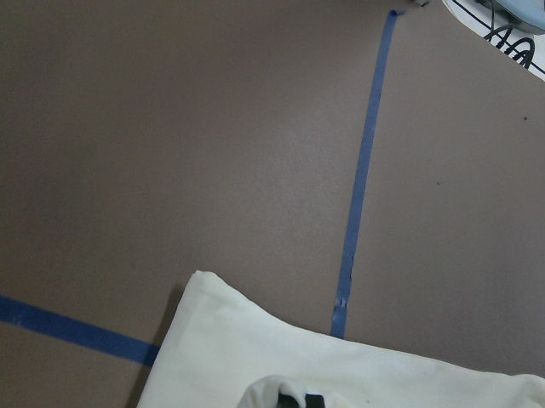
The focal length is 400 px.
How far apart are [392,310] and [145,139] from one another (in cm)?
19.7

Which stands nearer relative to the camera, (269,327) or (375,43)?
(269,327)

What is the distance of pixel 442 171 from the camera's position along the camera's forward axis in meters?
0.339

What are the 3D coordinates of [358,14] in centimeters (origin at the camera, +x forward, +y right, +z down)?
(35.8, 7.8, -17.5)

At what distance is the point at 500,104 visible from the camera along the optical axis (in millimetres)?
409

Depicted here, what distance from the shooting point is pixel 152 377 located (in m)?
0.197

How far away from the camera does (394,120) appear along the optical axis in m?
0.334

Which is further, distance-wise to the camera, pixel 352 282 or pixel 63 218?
pixel 352 282

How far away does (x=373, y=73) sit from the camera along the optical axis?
0.341 meters

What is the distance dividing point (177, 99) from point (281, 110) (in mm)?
75

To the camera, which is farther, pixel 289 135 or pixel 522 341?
pixel 522 341

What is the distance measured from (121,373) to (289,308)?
9.8 cm

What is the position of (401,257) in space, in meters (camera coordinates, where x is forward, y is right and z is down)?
(0.290, 0.094, 0.038)

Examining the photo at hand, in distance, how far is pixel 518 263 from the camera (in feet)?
1.124

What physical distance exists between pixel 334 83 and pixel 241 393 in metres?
0.235

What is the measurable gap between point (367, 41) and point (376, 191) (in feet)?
0.475

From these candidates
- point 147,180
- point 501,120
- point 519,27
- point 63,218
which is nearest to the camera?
point 63,218

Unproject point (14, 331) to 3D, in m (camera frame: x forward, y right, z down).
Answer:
(0.180, -0.119, 0.058)

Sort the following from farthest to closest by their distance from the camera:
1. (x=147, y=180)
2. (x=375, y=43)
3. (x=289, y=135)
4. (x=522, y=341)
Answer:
(x=375, y=43), (x=522, y=341), (x=289, y=135), (x=147, y=180)

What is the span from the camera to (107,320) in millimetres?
198

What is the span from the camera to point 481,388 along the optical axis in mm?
275

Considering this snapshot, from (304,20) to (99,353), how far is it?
0.932 ft

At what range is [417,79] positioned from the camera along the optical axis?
1.195 ft
